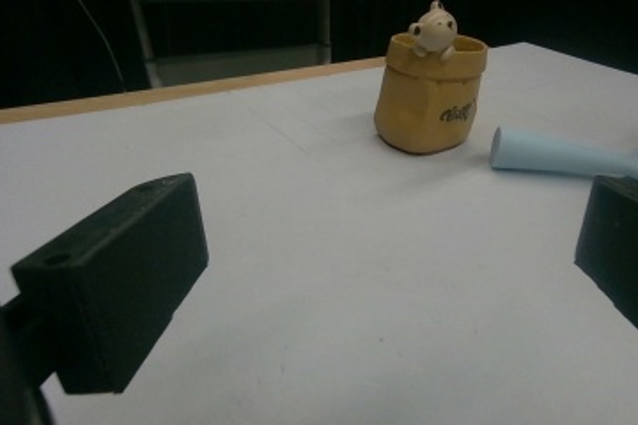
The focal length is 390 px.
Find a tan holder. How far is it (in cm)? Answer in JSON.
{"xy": [426, 110], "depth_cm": 28.2}
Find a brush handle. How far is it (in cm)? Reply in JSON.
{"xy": [525, 151], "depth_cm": 28.2}
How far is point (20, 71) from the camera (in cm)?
119.6
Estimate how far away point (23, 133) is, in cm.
29.0
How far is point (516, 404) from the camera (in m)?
0.145
